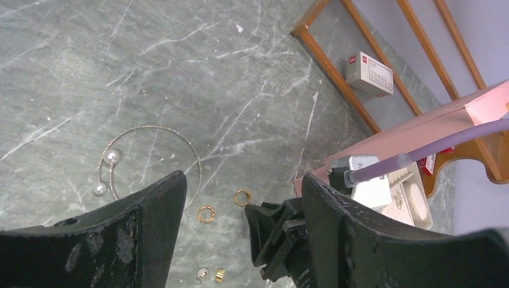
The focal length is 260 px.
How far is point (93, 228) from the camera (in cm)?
6.8
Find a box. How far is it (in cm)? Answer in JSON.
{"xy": [368, 74], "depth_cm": 48.1}
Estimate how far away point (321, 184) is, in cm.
11.8
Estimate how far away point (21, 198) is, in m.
0.233
